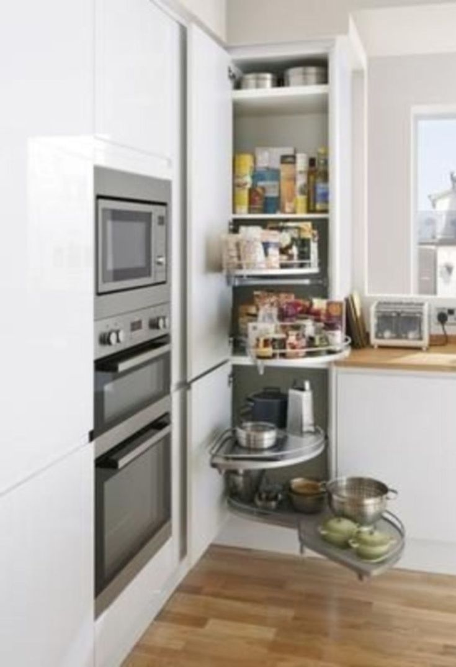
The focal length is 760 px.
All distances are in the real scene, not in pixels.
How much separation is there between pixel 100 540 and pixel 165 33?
153 cm

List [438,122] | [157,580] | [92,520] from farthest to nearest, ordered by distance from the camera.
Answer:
[438,122] > [157,580] > [92,520]

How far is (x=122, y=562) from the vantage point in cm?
214

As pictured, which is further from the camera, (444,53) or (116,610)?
(444,53)

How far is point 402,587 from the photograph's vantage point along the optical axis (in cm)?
285

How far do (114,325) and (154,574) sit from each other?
861 millimetres

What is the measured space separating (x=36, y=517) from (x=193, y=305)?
110 centimetres

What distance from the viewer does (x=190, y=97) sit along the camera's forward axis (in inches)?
98.9

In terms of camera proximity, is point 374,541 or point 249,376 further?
point 249,376

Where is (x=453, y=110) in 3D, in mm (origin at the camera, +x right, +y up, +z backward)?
(1042, 1029, -3500)

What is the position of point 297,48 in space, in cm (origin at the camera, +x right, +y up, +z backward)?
(27, 108, -288)

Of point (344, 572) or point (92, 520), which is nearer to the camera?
point (92, 520)

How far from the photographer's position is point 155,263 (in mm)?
2303

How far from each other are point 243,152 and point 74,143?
1.63 m

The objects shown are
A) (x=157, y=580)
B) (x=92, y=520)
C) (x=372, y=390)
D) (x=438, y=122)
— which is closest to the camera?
(x=92, y=520)

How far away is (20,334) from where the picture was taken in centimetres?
154

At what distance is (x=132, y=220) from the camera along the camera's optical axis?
2.14 metres

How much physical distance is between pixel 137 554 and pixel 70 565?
1.52 ft

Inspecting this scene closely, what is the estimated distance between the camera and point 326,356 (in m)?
2.74

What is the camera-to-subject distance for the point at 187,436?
8.56ft

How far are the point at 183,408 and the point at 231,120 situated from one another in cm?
121

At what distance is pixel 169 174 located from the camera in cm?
240

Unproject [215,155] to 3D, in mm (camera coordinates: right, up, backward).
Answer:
(-46, 660, -2809)
